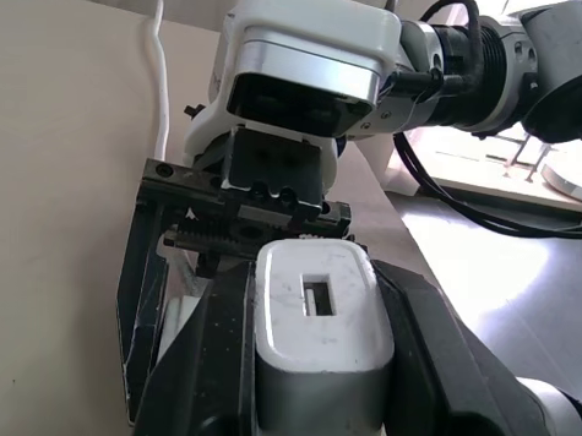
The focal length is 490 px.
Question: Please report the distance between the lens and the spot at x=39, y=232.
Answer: 221 millimeters

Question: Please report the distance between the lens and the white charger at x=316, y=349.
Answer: 72 millimeters

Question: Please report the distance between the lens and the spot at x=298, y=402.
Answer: 71 millimeters

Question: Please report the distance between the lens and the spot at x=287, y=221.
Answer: 170 millimeters

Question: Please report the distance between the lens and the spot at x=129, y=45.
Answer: 484 millimeters

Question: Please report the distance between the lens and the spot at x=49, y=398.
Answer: 154 millimeters

